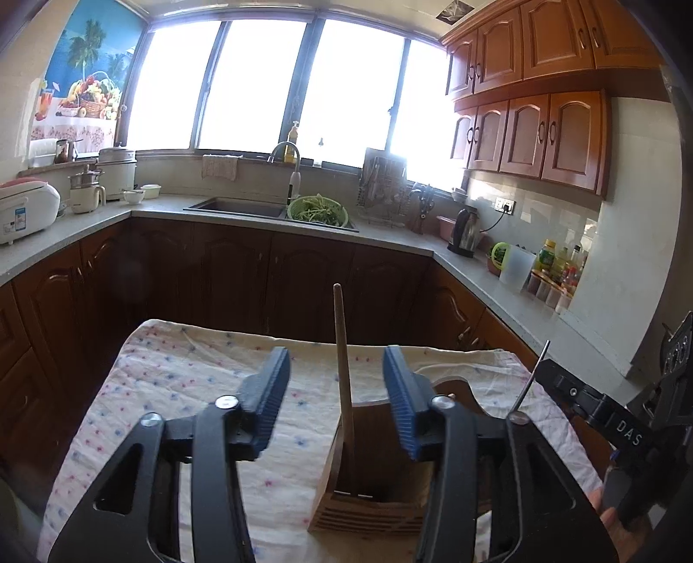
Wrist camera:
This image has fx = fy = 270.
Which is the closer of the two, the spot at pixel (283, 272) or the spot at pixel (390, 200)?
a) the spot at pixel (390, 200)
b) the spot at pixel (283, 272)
b)
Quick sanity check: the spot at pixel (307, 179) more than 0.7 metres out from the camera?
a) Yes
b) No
a)
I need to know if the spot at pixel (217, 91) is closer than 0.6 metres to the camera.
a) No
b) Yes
a)
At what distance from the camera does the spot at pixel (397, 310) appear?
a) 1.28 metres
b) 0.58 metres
a)
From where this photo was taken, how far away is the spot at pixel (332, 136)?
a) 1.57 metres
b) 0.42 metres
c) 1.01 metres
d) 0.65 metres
a)
